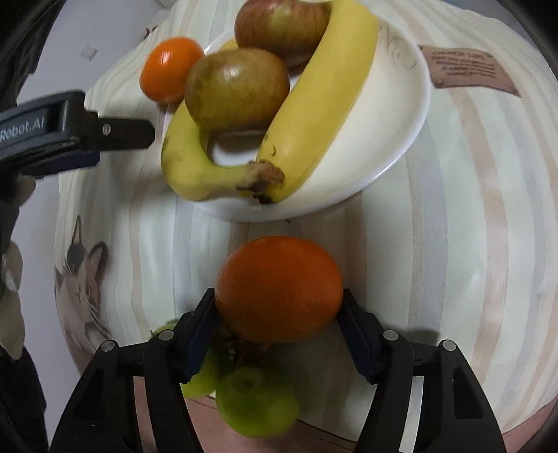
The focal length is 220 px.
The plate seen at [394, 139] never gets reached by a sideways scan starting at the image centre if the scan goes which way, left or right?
left
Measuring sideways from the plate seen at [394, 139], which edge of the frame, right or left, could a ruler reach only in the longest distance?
left
